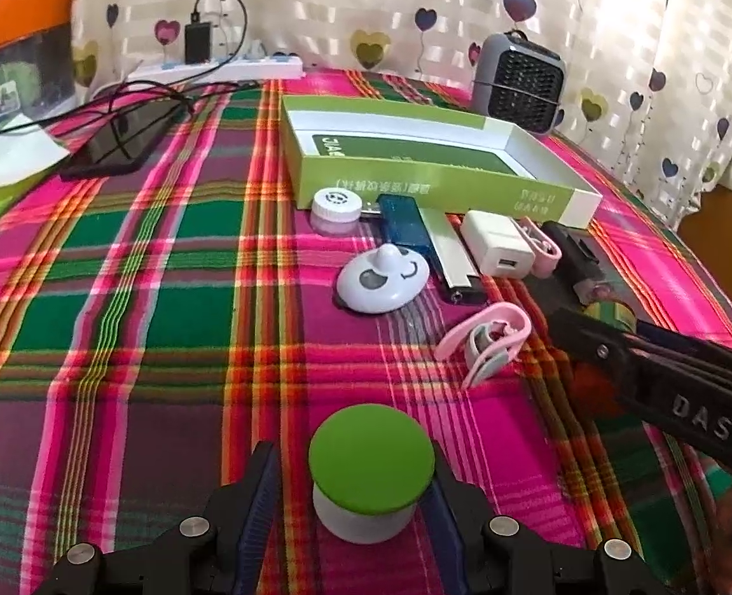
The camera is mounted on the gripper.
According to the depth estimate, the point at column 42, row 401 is 0.11 meters from the camera.
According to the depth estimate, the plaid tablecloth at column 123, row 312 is 0.15 meters from the camera.
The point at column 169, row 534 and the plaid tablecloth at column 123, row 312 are 0.12 meters apart.
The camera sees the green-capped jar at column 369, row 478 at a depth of 0.09 meters.
